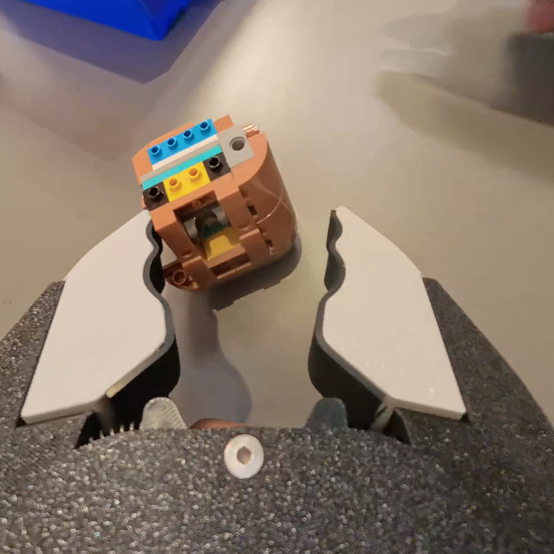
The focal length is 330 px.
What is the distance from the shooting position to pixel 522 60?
0.512ft

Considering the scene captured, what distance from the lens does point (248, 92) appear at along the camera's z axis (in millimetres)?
179

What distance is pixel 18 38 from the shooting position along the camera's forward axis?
9.04 inches

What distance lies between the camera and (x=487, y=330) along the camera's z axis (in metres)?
0.137

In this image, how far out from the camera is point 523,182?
14.5cm

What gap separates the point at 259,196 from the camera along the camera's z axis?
11.3 cm

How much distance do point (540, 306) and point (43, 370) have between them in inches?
6.40

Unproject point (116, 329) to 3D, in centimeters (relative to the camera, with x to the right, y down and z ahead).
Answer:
(-3.7, 1.1, 7.4)

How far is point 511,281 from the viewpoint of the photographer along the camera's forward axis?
0.139 m

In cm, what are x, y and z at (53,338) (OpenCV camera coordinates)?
(-5.0, 1.3, 7.1)

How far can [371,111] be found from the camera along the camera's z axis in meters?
0.164

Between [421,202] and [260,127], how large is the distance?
92 millimetres

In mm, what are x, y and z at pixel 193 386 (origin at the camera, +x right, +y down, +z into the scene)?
(-39, 47, 150)

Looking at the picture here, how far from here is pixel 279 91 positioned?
0.577 ft

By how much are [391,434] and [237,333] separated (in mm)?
91

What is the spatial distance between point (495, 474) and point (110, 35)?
0.306 metres
